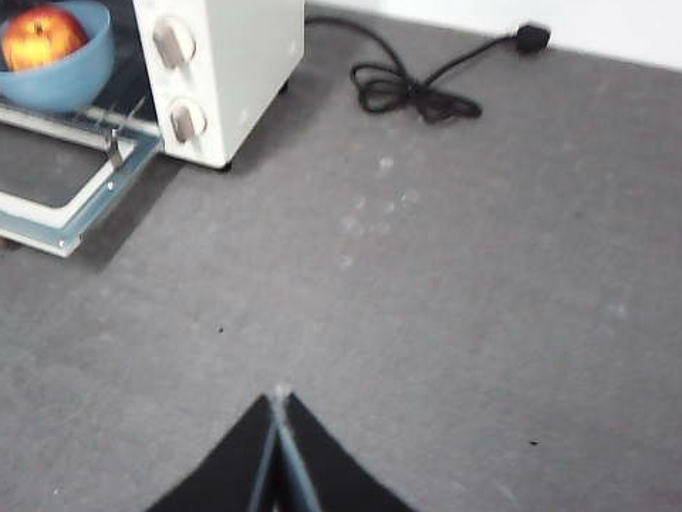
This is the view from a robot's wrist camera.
### For a two-finger grasp, how wide is the apple?
Options: 6.7 centimeters | 4.4 centimeters
6.7 centimeters

### Along the viewing direction, how far away is the apple?
Options: 27.1 centimeters | 7.1 centimeters | 53.1 centimeters | 13.8 centimeters
53.1 centimeters

